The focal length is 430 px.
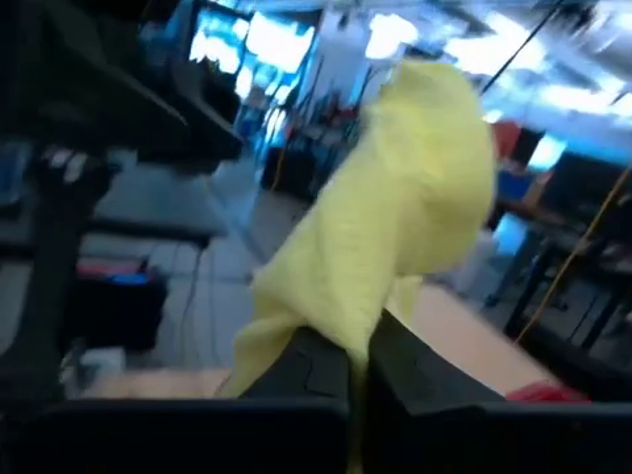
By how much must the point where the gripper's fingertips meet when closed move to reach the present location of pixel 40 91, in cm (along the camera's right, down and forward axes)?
(-11.6, -7.7, 5.5)

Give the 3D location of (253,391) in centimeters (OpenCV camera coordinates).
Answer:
(-0.9, 2.2, 6.1)

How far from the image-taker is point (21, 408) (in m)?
0.475

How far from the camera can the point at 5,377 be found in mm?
465

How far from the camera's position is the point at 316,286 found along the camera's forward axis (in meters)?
0.088

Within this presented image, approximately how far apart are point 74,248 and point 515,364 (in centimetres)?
92.8

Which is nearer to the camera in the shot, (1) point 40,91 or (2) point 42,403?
(1) point 40,91

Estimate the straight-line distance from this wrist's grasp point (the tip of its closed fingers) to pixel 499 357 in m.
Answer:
1.003

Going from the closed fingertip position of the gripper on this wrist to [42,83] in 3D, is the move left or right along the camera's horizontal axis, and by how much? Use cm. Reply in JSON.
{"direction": "left", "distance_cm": 11.4}

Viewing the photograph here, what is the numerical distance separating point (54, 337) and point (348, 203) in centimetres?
53.4

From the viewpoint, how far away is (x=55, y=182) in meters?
0.495

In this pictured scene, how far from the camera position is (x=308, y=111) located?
451.0 cm

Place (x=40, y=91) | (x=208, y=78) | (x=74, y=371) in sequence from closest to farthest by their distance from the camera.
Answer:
(x=40, y=91) < (x=208, y=78) < (x=74, y=371)

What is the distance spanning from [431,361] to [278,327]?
0.035 metres

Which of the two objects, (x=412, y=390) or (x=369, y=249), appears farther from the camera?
(x=369, y=249)

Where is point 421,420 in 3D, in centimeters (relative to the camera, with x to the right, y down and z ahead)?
(1.4, 2.4, 5.5)

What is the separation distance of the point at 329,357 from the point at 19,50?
0.169m

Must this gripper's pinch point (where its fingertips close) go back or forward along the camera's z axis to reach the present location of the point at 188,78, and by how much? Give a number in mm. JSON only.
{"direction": "forward", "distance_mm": 115}

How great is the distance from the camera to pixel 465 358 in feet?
3.064

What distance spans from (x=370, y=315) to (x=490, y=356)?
39.58 inches

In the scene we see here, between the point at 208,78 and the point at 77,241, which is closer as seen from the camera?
the point at 208,78

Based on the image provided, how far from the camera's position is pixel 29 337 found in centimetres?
48.7

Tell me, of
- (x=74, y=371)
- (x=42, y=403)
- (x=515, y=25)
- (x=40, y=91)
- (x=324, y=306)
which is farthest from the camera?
(x=515, y=25)

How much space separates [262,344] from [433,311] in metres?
1.071

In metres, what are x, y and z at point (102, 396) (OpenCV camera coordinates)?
(-0.336, 0.251, 0.650)

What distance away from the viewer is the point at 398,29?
450.1 cm

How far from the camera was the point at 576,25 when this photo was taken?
4.082 m
